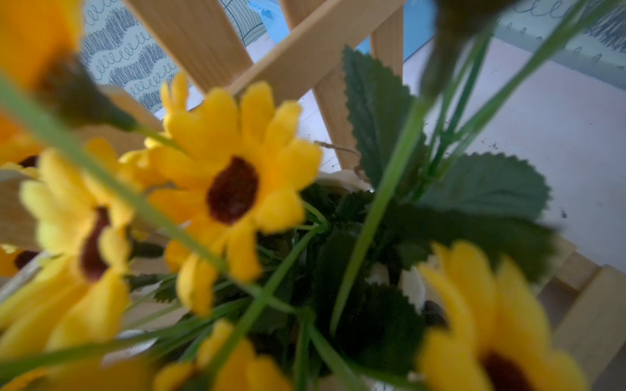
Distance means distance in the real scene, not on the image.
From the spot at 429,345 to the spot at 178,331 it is 7.6 cm.
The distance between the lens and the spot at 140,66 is 40.9 cm.
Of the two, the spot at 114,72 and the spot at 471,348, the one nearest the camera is the spot at 471,348.
